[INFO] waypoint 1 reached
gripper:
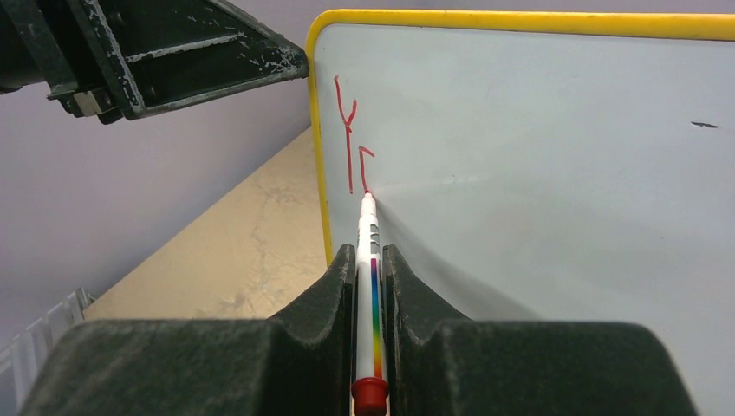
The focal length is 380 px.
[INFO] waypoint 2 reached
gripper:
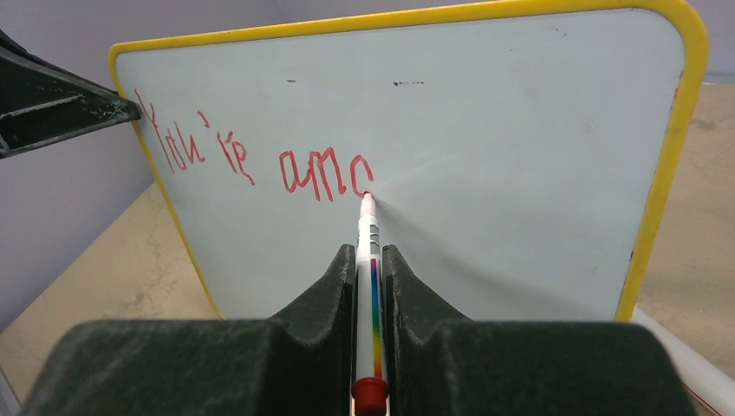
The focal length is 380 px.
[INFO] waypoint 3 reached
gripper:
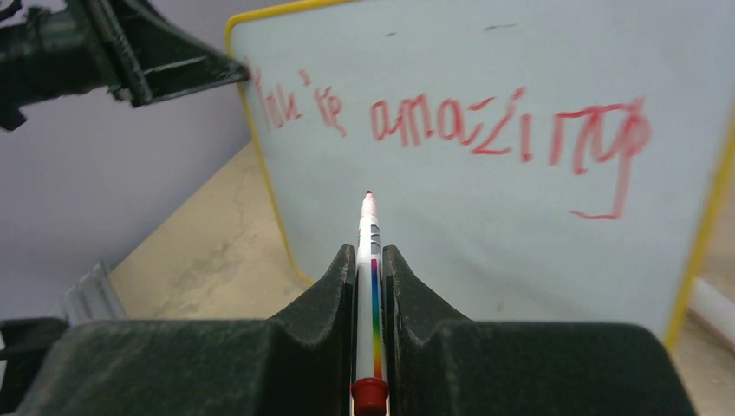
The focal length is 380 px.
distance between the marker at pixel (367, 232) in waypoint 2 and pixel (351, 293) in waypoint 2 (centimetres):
6.9
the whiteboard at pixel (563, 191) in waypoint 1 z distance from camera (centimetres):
14.0
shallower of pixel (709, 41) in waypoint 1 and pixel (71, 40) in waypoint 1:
pixel (709, 41) in waypoint 1
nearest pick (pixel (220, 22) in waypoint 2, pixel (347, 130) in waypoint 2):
pixel (347, 130) in waypoint 2
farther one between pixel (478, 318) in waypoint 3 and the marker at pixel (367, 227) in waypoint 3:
pixel (478, 318) in waypoint 3
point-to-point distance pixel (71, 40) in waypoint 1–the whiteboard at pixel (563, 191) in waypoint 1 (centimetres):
19.8
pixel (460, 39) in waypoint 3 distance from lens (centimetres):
20.5
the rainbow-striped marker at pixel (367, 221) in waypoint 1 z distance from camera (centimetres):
17.6
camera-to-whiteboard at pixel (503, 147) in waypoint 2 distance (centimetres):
16.8
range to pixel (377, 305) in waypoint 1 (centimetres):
11.4
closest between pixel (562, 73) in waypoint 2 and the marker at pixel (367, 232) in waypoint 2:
pixel (562, 73) in waypoint 2
